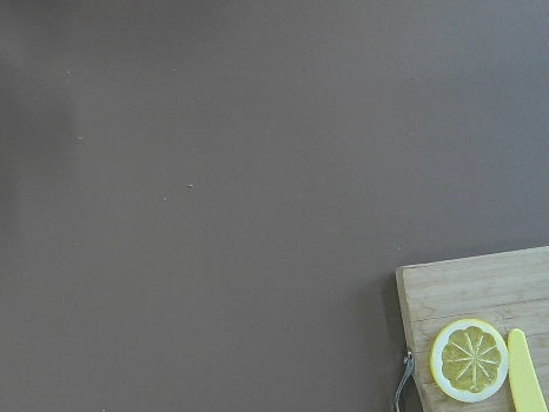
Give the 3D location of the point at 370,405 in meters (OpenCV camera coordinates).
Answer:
(0.070, 0.146, 0.400)

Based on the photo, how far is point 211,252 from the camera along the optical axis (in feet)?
1.33

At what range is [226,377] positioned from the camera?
391 millimetres

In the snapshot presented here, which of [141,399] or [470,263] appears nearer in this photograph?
[141,399]

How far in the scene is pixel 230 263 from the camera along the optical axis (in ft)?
1.33

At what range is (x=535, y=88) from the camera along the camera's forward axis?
0.46 meters

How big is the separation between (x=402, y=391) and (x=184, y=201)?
21.4 centimetres

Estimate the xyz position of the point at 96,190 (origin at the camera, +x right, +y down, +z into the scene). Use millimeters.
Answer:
(-132, -12, 402)

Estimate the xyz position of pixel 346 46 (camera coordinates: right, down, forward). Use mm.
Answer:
(58, -127, 445)

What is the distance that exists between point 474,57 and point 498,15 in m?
0.04

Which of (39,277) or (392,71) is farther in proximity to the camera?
(392,71)

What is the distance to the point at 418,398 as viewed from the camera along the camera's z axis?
403 millimetres

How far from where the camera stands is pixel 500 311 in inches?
16.00

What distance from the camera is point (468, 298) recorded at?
1.329 feet

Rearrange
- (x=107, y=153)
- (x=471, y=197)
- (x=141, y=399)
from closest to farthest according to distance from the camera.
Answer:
(x=141, y=399) < (x=107, y=153) < (x=471, y=197)

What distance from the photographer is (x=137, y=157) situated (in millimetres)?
410

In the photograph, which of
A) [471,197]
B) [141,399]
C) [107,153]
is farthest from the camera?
[471,197]

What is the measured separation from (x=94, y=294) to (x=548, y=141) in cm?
37.4

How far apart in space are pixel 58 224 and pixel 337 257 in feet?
0.68

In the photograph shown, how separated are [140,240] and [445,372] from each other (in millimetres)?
239

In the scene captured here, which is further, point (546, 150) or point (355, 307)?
point (546, 150)

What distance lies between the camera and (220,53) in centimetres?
43.1

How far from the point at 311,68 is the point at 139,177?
0.523 ft
